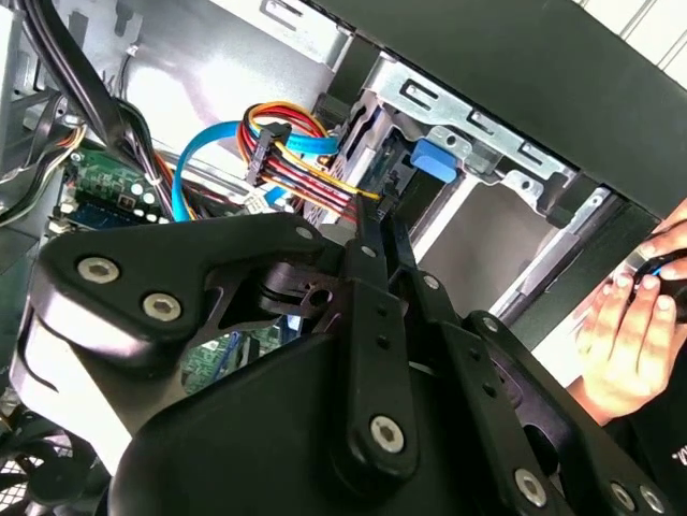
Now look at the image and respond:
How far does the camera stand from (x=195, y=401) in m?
0.06

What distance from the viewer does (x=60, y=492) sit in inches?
12.27

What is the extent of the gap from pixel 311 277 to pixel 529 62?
90 millimetres

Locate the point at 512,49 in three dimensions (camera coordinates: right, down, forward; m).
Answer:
(0.050, -0.060, 0.123)

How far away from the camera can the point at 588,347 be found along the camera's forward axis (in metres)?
0.40

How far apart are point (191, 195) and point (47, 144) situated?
0.279ft

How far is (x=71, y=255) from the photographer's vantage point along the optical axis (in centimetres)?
6.9

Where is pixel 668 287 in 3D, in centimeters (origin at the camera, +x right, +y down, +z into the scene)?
(27.0, 2.6, 34.8)

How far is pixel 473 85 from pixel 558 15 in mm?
28

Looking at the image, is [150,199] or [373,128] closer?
[373,128]

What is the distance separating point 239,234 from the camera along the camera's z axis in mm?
97

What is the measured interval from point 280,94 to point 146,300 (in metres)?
0.25

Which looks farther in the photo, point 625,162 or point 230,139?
point 230,139

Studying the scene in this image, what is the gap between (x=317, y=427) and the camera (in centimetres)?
6.8

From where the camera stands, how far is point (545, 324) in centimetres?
17.8

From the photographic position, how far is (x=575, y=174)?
14.9 cm

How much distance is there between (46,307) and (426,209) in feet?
0.44

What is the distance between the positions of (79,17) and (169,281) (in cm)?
20.6

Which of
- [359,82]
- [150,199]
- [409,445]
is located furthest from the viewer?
[150,199]

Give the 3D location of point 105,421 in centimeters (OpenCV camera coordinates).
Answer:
(-3.6, 2.6, 6.5)

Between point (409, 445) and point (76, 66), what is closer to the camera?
point (409, 445)

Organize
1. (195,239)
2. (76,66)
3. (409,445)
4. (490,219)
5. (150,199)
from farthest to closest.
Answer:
1. (150,199)
2. (490,219)
3. (76,66)
4. (195,239)
5. (409,445)

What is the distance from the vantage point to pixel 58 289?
6.4 centimetres
